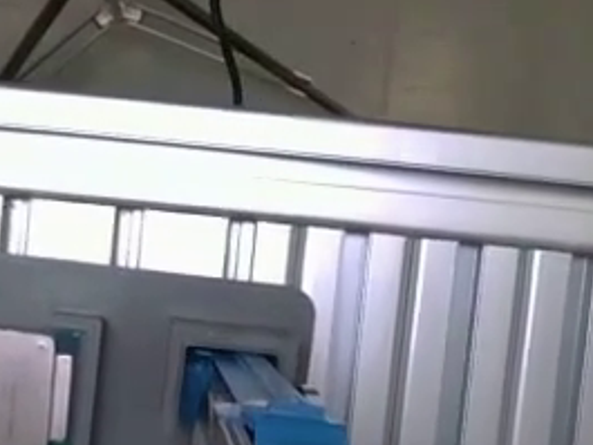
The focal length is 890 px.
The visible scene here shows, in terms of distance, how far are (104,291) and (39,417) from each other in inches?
1.85

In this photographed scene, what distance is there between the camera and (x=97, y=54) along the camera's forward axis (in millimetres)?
1058

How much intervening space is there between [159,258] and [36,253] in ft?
0.140

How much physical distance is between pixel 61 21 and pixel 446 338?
77.7 cm

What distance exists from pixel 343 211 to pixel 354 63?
2.799 ft

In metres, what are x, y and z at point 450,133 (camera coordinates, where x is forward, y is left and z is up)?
(0.320, -0.053, 0.031)

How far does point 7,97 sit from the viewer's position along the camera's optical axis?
30.1cm

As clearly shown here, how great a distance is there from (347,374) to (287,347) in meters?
0.027

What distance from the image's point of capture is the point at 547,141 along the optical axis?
326 millimetres

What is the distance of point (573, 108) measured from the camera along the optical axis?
1.178 metres

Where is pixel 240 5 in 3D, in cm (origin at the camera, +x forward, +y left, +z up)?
(112.8, 7.2, 26.9)

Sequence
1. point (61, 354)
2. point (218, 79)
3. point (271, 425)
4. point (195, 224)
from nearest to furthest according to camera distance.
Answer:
point (271, 425) < point (61, 354) < point (195, 224) < point (218, 79)

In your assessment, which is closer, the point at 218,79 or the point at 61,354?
the point at 61,354

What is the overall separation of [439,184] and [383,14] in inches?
34.27

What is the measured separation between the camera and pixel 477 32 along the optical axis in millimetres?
1168

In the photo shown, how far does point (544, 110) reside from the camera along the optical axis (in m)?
1.173

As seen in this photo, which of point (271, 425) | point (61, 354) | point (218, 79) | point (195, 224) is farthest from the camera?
point (218, 79)

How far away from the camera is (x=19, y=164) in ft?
0.982

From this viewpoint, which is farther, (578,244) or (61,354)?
(578,244)

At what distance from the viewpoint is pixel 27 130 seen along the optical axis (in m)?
0.302

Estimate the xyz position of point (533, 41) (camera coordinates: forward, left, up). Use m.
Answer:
(1.178, -0.294, 0.226)

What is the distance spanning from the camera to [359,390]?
0.311 metres
